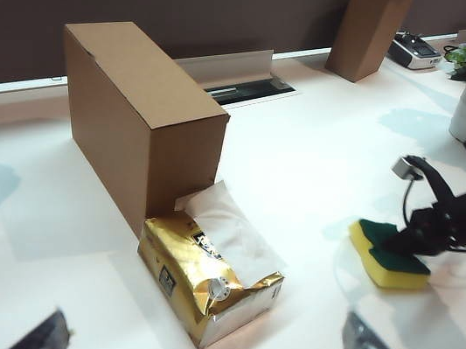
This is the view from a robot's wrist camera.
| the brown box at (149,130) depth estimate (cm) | 36.9 |
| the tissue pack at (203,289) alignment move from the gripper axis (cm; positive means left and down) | (+3.0, +20.6) |
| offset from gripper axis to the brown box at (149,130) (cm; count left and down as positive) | (+8.1, +7.0) |
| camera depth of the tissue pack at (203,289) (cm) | 37.9 |
